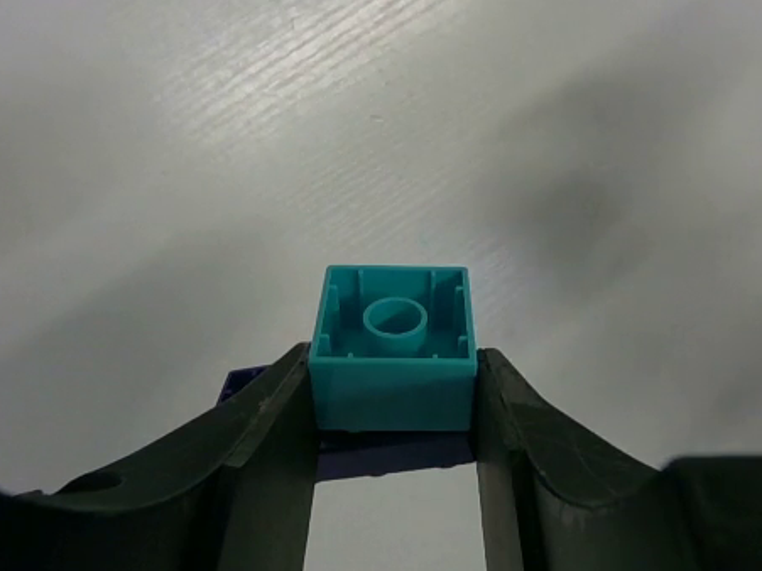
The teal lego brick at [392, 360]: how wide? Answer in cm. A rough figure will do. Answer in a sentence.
Edge to edge, the teal lego brick at [392, 360] spans 3 cm.
